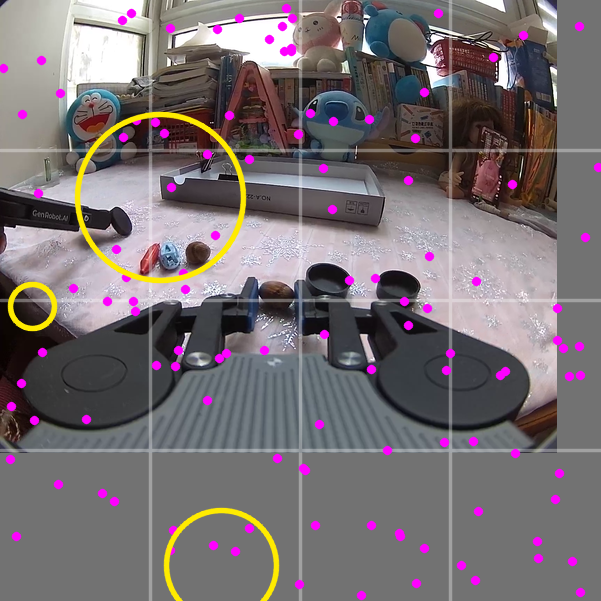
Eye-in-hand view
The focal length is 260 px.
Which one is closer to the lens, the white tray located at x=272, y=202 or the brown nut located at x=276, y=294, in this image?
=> The brown nut.
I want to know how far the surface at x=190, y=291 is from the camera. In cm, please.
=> Approximately 17.5 centimetres.
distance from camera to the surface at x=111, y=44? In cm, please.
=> Approximately 62.8 centimetres.
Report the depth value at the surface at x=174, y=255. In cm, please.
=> Approximately 20.0 centimetres.
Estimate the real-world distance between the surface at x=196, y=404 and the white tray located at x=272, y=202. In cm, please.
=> Approximately 27.9 centimetres.
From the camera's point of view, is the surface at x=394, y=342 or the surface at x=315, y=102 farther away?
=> The surface at x=315, y=102.
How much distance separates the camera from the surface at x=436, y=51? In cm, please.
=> Approximately 52.8 centimetres.
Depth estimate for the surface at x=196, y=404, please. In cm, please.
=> Approximately 4.1 centimetres.
